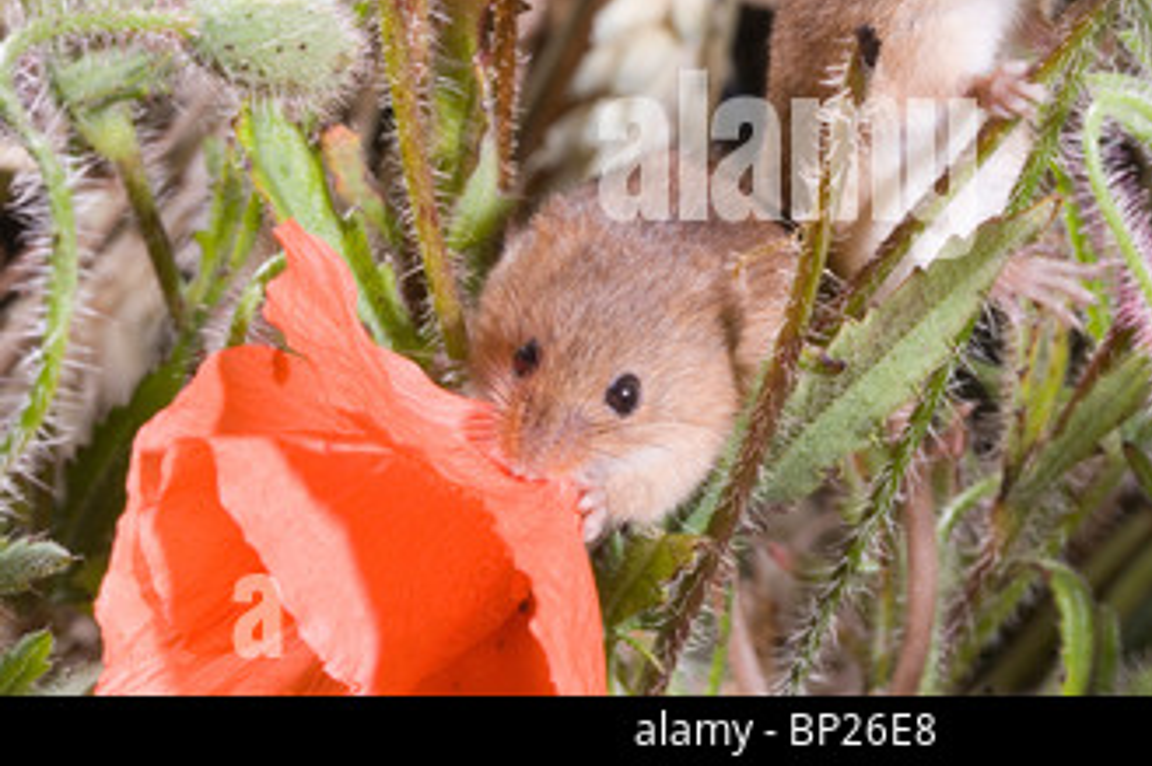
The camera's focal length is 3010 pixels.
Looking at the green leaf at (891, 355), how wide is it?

0.007 meters

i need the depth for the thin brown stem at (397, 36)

0.237 meters

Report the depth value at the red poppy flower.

0.212 meters

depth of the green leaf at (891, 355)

0.235 meters

